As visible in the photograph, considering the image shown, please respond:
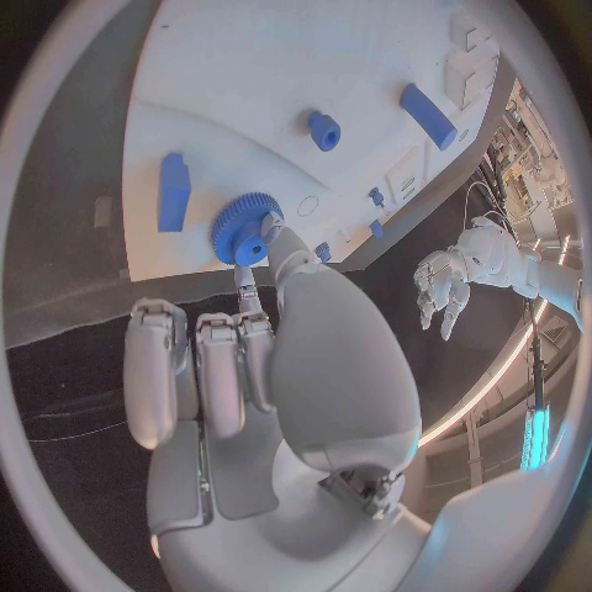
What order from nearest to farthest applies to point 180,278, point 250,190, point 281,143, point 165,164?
point 165,164 → point 281,143 → point 250,190 → point 180,278

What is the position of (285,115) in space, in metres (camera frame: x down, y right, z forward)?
(-0.068, -0.002, 0.061)

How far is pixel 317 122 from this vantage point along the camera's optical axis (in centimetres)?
6.1

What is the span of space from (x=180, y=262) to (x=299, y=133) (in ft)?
0.383

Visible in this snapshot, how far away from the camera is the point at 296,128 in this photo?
0.069m

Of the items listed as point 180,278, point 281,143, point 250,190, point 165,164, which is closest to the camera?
point 165,164

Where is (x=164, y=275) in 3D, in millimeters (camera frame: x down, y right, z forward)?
(-14, -110, 121)

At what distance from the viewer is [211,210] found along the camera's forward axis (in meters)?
0.096

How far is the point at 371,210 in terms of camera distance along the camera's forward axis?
22.6cm

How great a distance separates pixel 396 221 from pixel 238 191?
15.41 inches

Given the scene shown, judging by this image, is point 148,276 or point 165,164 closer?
point 165,164

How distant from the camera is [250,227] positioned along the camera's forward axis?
0.349 feet

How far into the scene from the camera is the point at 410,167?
15.1 cm

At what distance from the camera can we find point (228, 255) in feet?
0.393

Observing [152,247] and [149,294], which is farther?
[149,294]

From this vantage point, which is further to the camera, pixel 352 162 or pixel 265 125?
pixel 352 162

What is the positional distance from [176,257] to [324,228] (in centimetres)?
17.0

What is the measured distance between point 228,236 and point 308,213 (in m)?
0.089

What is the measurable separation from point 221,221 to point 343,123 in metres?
0.091

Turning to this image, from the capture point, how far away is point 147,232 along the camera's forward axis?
7.7 centimetres

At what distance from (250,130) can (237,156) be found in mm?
19

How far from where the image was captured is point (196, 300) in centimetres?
19.3

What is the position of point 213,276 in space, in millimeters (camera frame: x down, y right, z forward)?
(-17, -85, 172)
